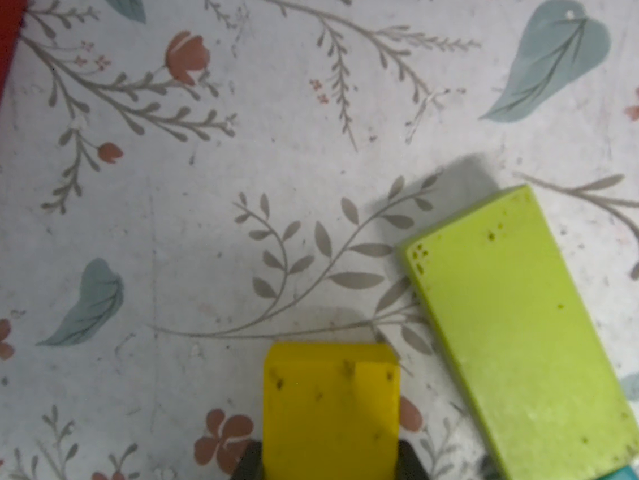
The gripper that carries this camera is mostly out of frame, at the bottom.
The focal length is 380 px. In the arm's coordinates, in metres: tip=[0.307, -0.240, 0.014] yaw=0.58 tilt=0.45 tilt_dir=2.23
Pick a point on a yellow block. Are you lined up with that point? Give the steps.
Yellow block: at (329, 384)
Spot straight below the gripper: (323, 460)
Gap right in the image ~ 0.002 m
Gap up in the image ~ 0.024 m
Image right, in the arm's axes = (cos(yaw), sin(yaw)) = (cos(0.58), sin(0.58)) = (0.836, 0.548)
Image up, in the arm's axes = (-sin(yaw), cos(yaw)) = (-0.548, 0.836)
Move = gap right * image right + gap up * image up = 0.002 * (0.836, 0.548) + 0.024 * (-0.548, 0.836) = (-0.011, 0.021) m
New position = tip + move = (0.307, -0.240) + (-0.011, 0.021) = (0.296, -0.219) m
Length of the move = sqrt((-0.011)**2 + 0.021**2) = 0.024 m
Lined up (within 0.02 m)? 0.024 >= 0.02, so no
